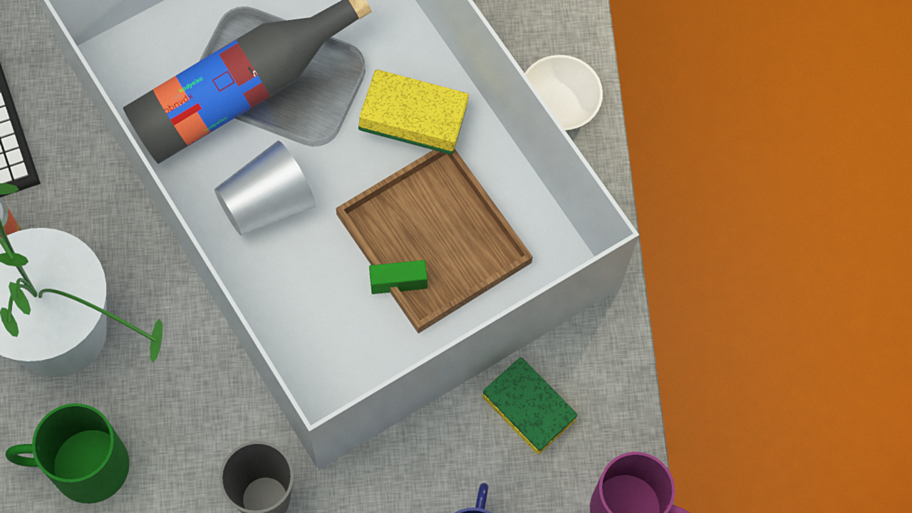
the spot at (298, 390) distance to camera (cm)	186
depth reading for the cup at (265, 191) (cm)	186
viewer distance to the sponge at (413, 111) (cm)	193
